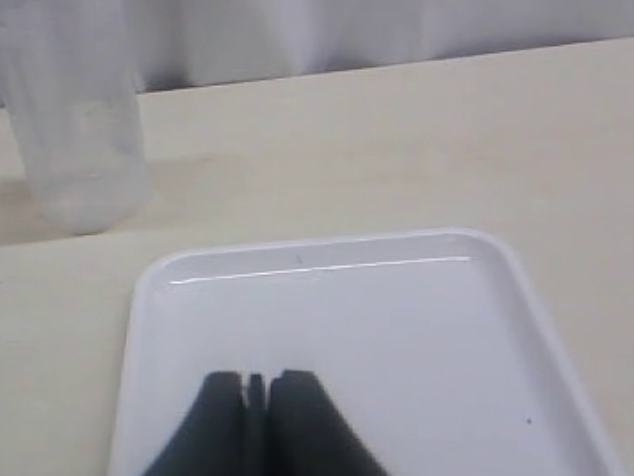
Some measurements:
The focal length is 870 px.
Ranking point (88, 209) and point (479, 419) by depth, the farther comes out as point (88, 209).
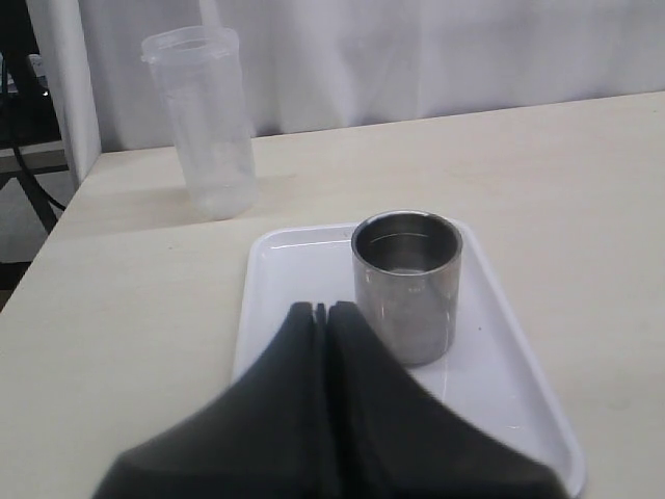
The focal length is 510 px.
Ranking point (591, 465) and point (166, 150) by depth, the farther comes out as point (166, 150).
